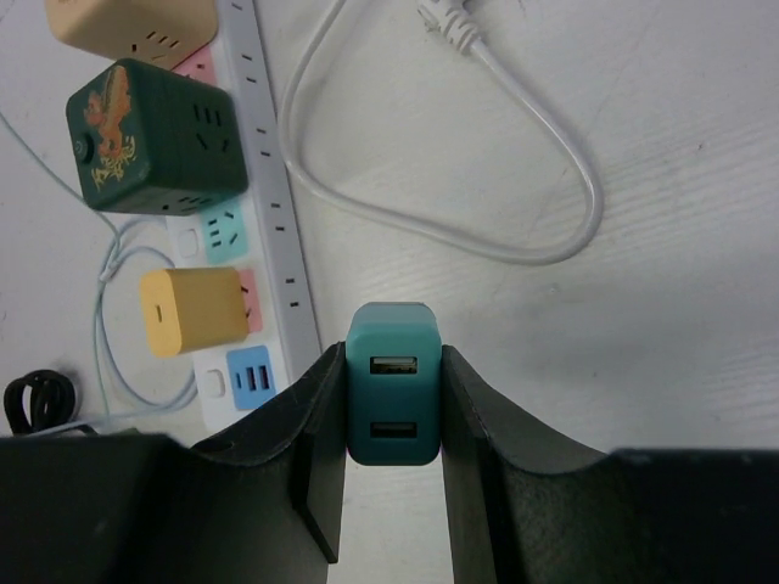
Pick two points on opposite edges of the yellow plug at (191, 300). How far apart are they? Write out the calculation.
Physical span ≈ 3.9 cm
Edges: (186, 269), (200, 348)
Span in the image = √((200 - 186)² + (348 - 269)²) = 80 px
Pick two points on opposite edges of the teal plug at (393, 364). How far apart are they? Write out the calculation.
Physical span ≈ 4.5 cm
Edges: (393, 303), (393, 464)
Span in the image = 464 - 303 = 161 px
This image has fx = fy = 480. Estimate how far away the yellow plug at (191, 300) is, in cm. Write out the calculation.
Distance = focal length · physical span / span in the image = 480 · 3.9 / 80 = 23.4 cm
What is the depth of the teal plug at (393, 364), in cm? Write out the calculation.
Distance = focal length · physical span / span in the image = 480 · 4.5 / 161 = 13.4 cm
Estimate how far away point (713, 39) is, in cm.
17.1
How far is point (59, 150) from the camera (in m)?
0.400
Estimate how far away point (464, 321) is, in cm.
22.7
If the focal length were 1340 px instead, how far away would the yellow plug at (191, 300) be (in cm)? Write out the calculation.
Distance = focal length · physical span / span in the image = 1340 · 3.9 / 80 = 65.3 cm
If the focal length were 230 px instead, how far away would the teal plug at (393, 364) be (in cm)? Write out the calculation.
Distance = focal length · physical span / span in the image = 230 · 4.5 / 161 = 6.4 cm
